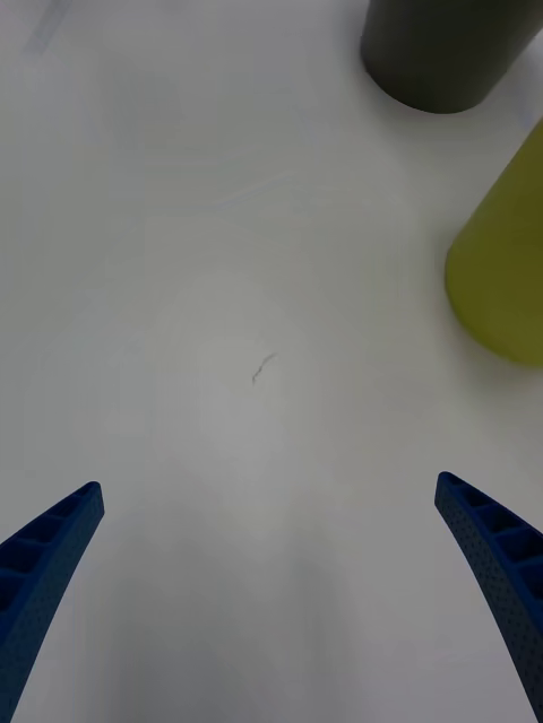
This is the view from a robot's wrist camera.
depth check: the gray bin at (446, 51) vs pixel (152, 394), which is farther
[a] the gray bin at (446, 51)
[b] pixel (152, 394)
a
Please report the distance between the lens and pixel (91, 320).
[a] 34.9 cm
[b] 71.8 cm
a
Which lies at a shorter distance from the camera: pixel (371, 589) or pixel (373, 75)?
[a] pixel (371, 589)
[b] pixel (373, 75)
a
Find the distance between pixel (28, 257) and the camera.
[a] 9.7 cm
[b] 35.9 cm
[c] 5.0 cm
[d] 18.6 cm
b
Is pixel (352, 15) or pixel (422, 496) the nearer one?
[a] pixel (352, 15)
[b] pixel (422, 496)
b
